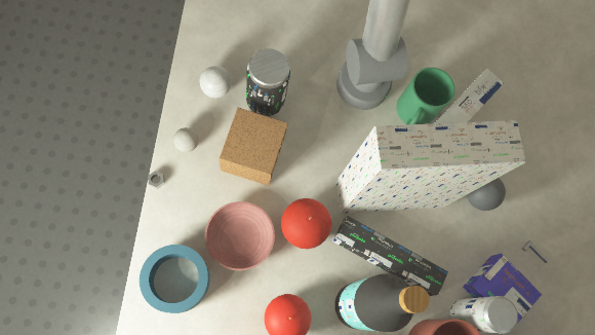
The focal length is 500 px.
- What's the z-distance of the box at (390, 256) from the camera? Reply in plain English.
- Roughly 33.0 inches from the viewpoint.
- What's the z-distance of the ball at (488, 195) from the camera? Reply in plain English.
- Roughly 34.0 inches from the viewpoint.
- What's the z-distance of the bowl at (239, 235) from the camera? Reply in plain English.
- Roughly 33.7 inches from the viewpoint.
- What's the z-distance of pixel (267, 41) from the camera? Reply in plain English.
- Roughly 38.3 inches from the viewpoint.
